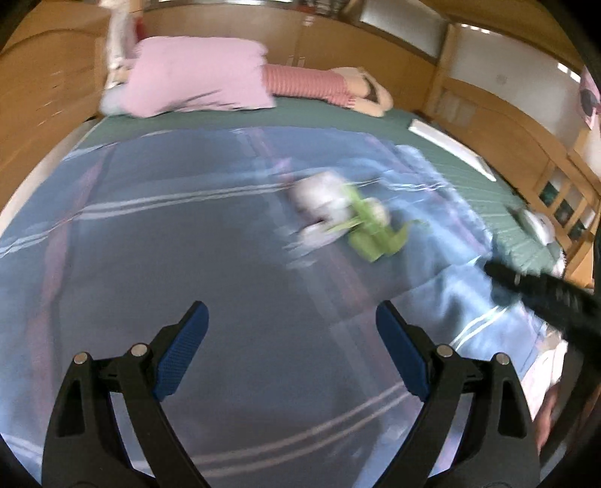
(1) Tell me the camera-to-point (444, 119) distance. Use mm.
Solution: 1222 mm
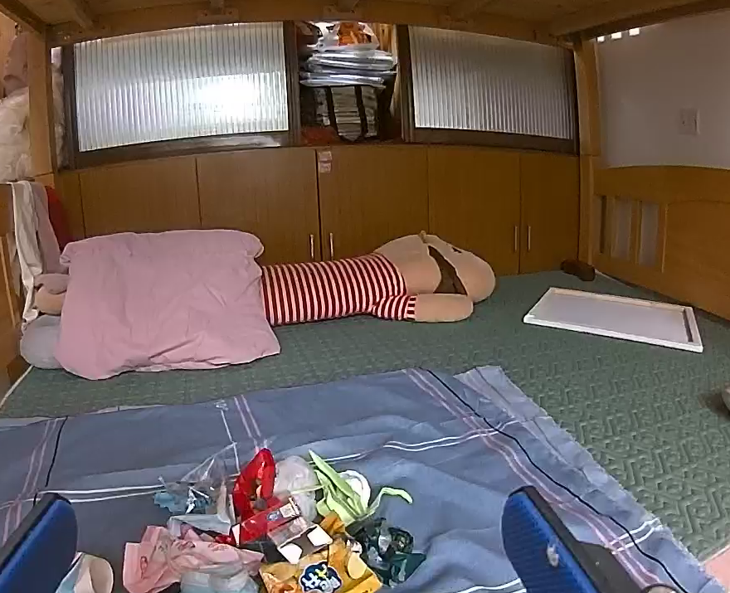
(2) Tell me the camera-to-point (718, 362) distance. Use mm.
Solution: 1003 mm
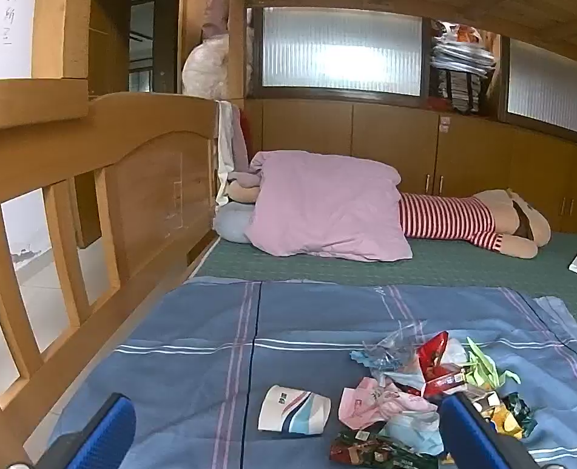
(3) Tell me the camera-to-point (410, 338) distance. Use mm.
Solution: 673 mm
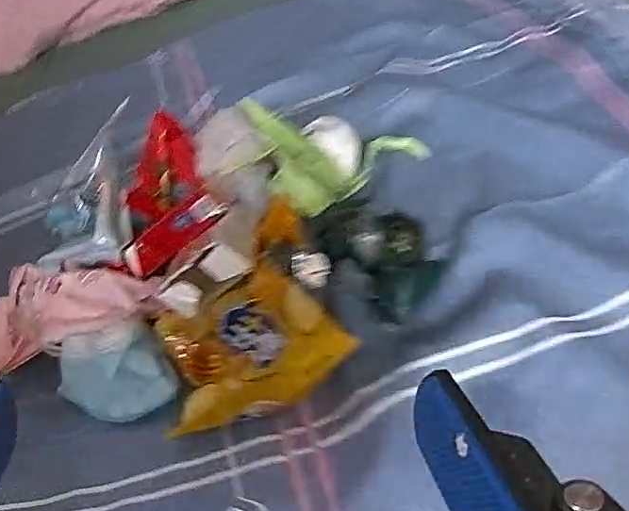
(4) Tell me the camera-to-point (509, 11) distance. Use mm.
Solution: 545 mm
